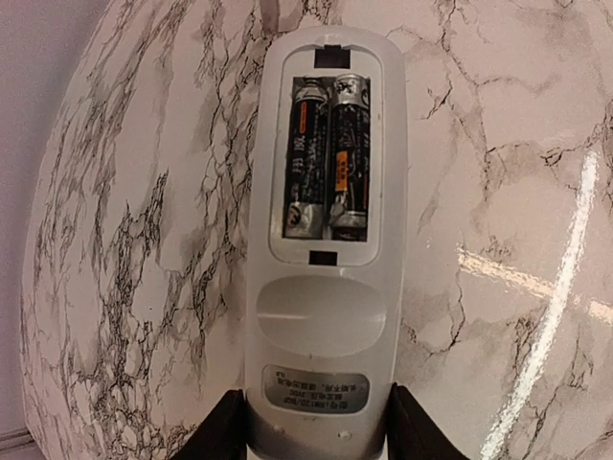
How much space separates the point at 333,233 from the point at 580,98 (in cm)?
17.4

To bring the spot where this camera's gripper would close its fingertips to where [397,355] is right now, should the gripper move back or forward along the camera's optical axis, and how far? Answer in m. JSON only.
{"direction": "forward", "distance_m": 0.068}

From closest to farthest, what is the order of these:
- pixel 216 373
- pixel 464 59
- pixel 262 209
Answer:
pixel 262 209
pixel 464 59
pixel 216 373

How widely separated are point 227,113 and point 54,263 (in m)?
0.304

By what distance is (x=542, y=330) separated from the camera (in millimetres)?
132

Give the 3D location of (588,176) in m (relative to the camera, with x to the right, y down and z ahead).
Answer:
(0.147, -0.032, 0.127)

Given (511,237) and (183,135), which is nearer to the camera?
(511,237)

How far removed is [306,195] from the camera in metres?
0.080

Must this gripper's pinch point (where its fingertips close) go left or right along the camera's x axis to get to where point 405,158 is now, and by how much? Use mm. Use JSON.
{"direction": "right", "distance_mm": 24}

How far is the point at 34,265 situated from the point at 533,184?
22.14 inches

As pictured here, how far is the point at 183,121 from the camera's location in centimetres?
23.5

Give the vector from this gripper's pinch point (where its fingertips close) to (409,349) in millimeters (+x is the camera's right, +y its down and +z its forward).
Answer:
(50, 6, 66)

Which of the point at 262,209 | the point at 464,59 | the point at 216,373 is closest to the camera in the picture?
the point at 262,209

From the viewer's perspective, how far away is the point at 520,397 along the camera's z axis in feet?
0.434

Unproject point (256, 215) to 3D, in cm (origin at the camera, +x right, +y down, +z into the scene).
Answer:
(-1.5, -0.6, 8.4)

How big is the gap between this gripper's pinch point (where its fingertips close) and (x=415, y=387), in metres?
0.087

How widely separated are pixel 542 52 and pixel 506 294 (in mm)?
145

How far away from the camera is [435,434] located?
0.207ft

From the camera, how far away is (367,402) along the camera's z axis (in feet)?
0.256

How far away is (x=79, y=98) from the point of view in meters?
0.329

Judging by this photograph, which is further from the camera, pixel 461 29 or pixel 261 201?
pixel 461 29

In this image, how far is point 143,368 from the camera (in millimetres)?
234

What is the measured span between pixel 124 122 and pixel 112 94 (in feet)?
0.195

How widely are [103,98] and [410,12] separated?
331 millimetres

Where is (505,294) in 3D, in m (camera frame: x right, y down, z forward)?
(0.097, 0.029, 0.142)

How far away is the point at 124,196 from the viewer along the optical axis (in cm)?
25.7
